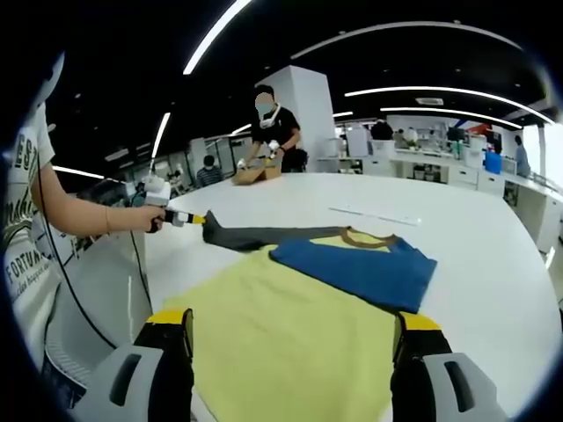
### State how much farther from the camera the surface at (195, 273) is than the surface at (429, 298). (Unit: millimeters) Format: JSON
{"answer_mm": 156}

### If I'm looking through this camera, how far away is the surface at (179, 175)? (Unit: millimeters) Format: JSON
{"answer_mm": 4909}

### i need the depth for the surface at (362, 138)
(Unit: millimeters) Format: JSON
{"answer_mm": 2174}

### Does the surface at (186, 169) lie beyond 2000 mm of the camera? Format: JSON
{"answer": true}

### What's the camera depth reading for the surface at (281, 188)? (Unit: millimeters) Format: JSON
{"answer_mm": 1008}

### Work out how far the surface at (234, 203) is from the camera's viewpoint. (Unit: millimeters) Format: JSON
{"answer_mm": 881}

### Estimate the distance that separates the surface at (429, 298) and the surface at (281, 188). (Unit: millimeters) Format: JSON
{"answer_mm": 899}

